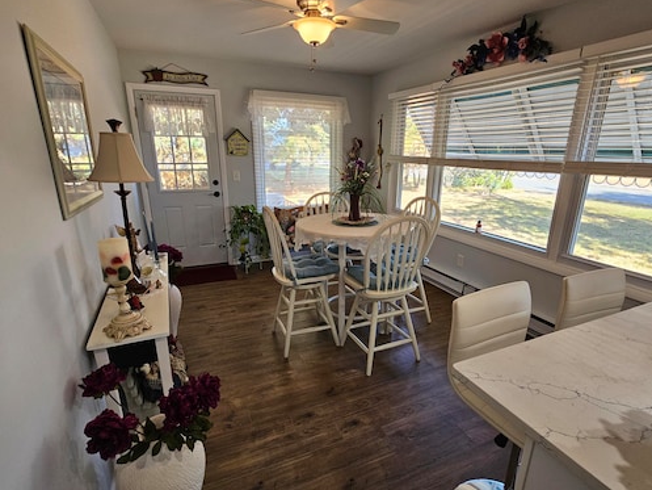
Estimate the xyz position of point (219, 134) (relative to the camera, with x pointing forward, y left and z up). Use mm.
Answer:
(4114, 1241, 1281)

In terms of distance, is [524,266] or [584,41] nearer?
[584,41]

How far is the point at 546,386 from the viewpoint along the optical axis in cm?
83

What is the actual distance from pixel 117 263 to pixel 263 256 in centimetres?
303

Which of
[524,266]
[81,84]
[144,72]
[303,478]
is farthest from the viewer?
[144,72]

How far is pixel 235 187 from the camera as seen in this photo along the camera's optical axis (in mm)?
4320

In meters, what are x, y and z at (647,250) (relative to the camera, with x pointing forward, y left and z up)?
(2.02, -1.96, -0.04)

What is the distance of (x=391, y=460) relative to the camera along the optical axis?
161 centimetres

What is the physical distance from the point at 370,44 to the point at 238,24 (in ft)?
3.85

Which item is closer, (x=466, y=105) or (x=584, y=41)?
(x=584, y=41)

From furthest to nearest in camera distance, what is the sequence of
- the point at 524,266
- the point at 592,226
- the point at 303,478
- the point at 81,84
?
the point at 524,266, the point at 592,226, the point at 81,84, the point at 303,478

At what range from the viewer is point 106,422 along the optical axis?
1.07 m

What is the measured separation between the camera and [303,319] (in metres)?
2.98

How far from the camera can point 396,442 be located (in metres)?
1.71

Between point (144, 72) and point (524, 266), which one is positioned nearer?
point (524, 266)

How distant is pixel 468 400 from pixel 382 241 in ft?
3.63

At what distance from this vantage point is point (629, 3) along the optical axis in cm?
199

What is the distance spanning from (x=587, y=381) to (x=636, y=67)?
2.11 meters

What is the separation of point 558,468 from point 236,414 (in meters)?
1.66

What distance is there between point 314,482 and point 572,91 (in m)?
2.86

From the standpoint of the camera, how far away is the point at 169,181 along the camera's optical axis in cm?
409

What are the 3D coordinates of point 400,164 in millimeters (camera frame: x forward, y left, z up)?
(4191, -918, 965)

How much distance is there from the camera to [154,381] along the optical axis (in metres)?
1.72
